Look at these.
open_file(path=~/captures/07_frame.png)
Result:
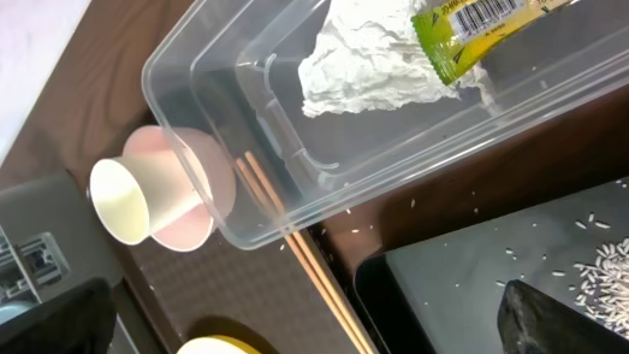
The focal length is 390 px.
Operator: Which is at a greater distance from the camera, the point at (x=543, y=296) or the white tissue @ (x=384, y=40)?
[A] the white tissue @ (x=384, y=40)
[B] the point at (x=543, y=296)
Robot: A
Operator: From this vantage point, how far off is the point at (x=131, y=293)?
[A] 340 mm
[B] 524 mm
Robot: B
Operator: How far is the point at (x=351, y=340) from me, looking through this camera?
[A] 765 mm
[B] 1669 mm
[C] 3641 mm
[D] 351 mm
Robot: D
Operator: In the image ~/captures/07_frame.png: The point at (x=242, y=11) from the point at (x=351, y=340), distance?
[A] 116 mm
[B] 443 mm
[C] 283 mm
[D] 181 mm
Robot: C
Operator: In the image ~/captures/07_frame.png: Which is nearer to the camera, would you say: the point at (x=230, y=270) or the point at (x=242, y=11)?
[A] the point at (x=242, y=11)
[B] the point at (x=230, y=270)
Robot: A
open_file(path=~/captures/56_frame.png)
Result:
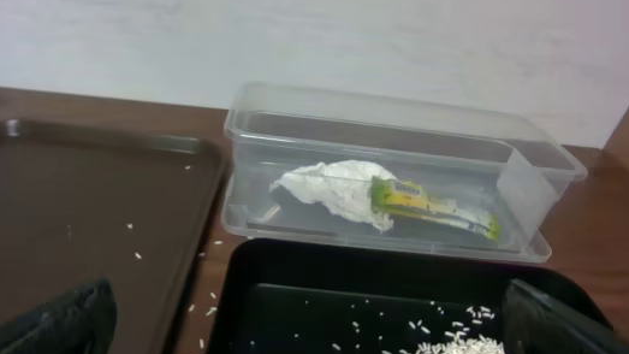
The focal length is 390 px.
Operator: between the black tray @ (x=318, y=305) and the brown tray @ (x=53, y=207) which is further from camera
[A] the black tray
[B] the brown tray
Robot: B
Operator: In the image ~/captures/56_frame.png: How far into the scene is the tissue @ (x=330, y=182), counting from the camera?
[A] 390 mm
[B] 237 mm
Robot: A
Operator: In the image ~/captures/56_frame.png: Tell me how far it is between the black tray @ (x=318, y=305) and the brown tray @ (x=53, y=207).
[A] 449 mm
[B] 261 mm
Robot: B
